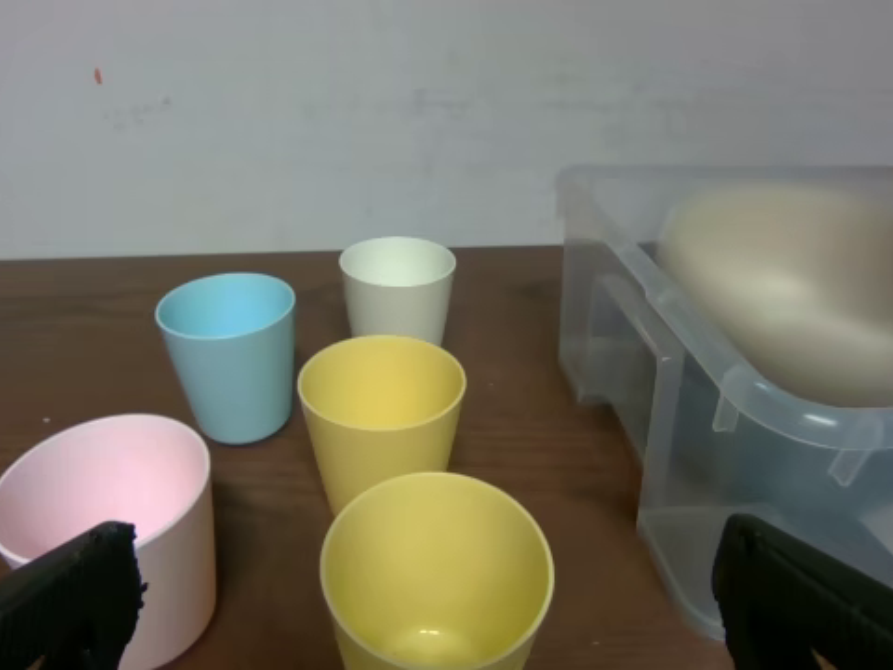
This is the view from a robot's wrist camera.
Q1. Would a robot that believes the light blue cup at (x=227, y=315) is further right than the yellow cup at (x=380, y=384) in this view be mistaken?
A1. yes

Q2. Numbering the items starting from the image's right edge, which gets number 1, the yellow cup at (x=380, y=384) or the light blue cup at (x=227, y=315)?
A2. the yellow cup

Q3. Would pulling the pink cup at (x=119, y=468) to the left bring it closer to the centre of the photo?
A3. no

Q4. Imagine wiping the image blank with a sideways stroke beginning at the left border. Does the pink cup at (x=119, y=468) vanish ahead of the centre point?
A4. yes

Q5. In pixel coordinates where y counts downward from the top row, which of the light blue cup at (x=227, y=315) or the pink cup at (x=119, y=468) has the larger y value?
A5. the pink cup

